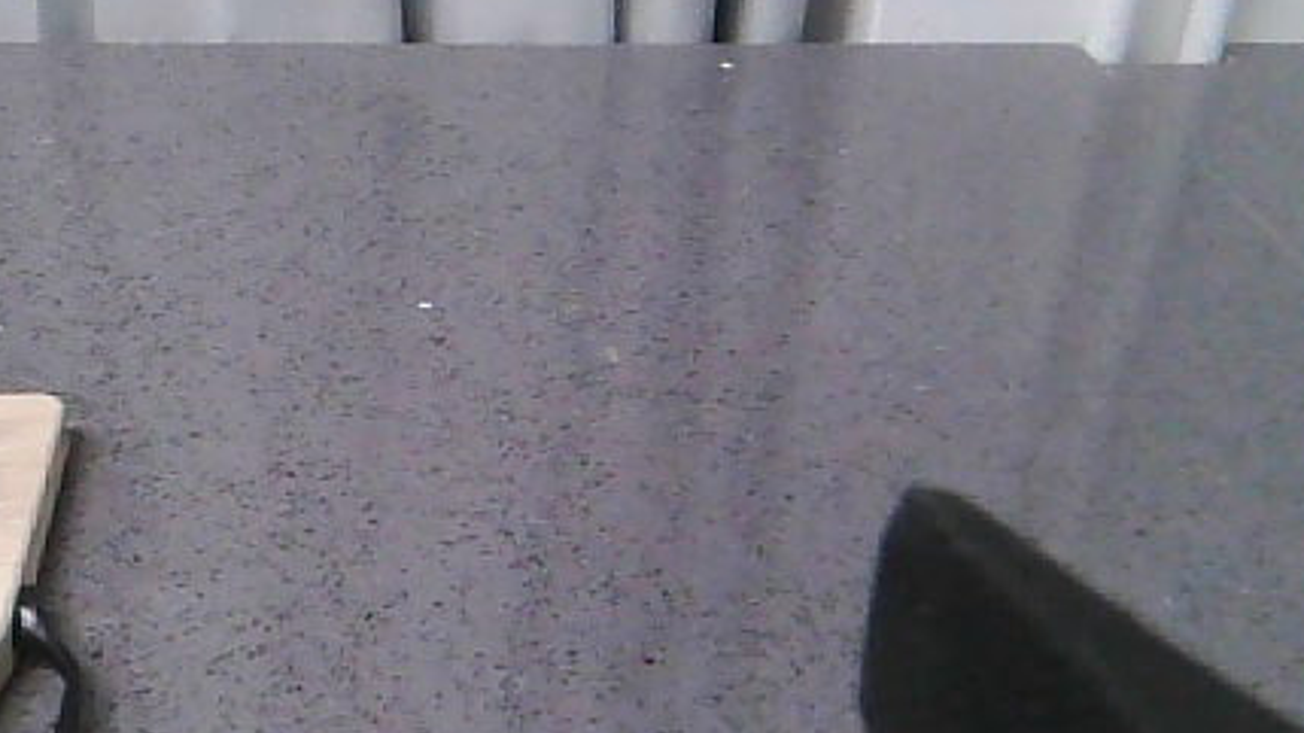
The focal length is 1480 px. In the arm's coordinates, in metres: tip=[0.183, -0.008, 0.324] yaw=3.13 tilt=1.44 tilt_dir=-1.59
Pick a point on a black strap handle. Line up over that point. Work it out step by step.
Black strap handle: at (31, 646)
Where the gripper would land: below the picture
Gap right in the picture ≈ -0.026 m
Gap up in the picture ≈ -0.022 m, ignoring height (the point only appears above the landing spot because of the viewpoint)
Picture right, in the arm's axes = (cos(yaw), sin(yaw)) = (cos(3.13), sin(3.13)) = (-1.000, 0.012)
Picture up, in the arm's axes = (-sin(yaw), cos(yaw)) = (-0.012, -1.000)
Move = gap right × picture right + gap up × picture up = -0.026 × (-1.000, 0.012) + (-0.022) × (-0.012, -1.000) = (0.026, 0.022) m
Target = tip + move = (0.183, -0.008) + (0.026, 0.022) = (0.209, 0.014) m
Length of the move = √(0.026² + 0.022²) = 0.034 m
Already lined up (within 0.02 m)? 0.034 ≥ 0.02, so no
